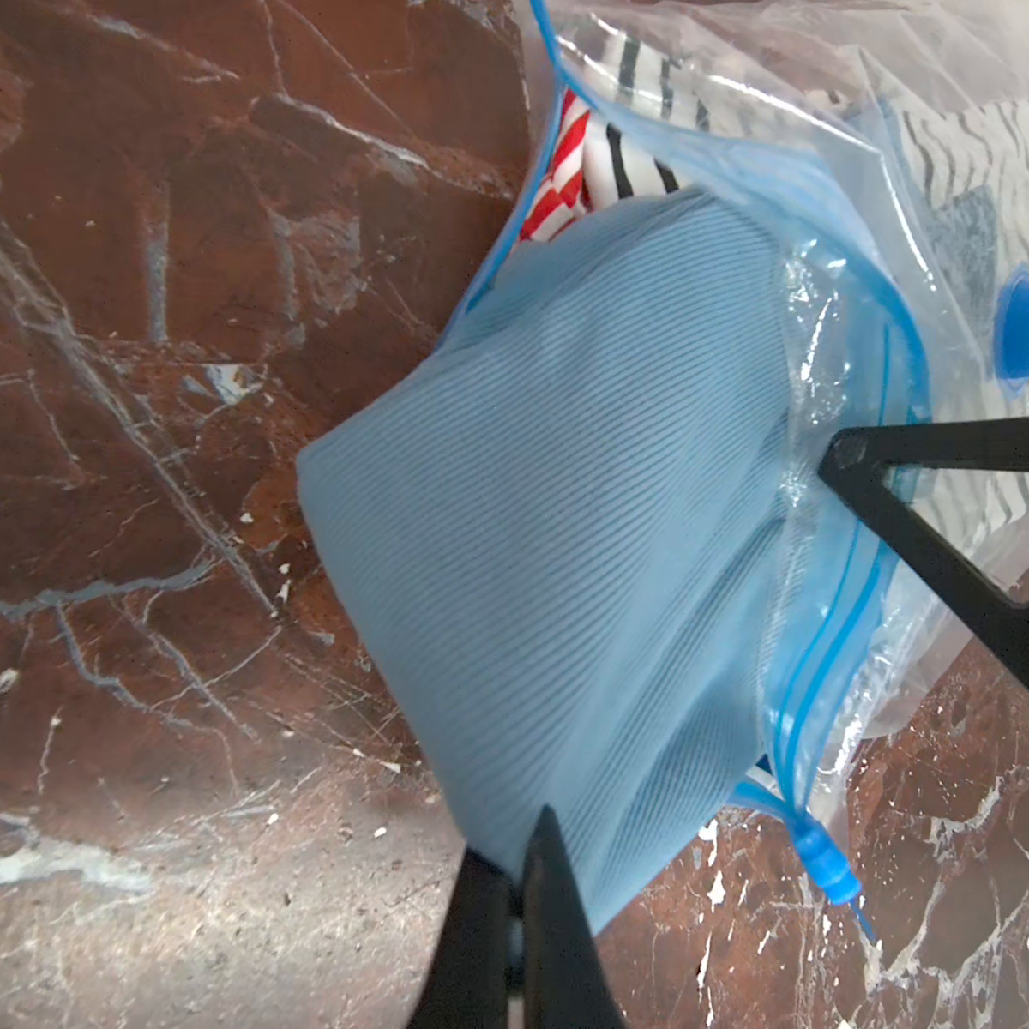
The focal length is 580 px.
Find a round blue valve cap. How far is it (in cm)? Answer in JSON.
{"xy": [1026, 326], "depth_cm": 24.4}
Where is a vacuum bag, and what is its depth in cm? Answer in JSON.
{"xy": [984, 179], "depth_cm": 29.1}
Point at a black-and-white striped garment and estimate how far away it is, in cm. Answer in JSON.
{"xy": [619, 159], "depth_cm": 16.6}
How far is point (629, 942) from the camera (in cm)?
21.3
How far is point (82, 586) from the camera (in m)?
0.134
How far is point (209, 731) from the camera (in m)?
0.146
